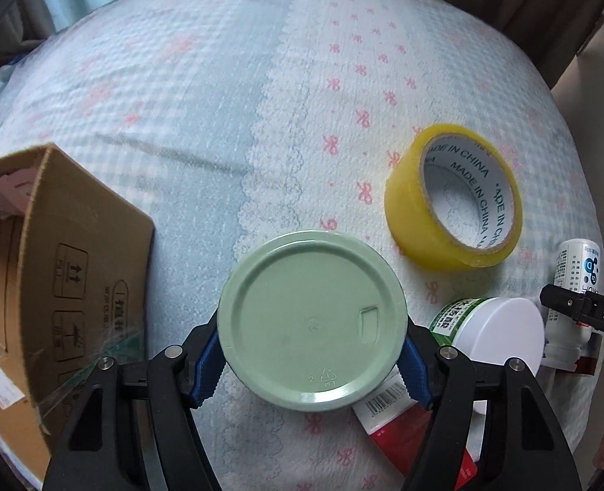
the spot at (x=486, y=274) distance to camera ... 148 mm
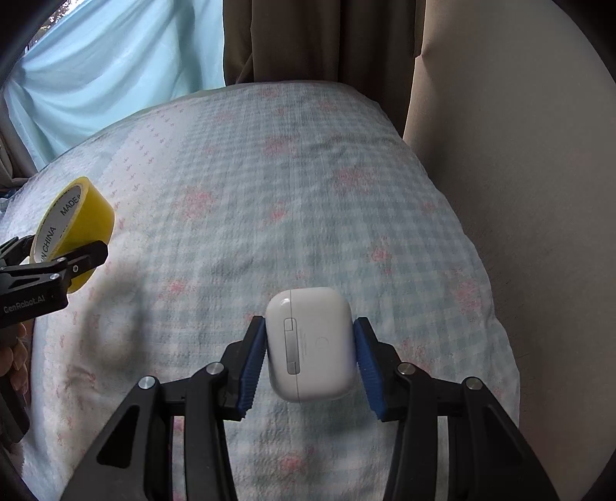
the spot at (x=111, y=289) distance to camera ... 175 mm
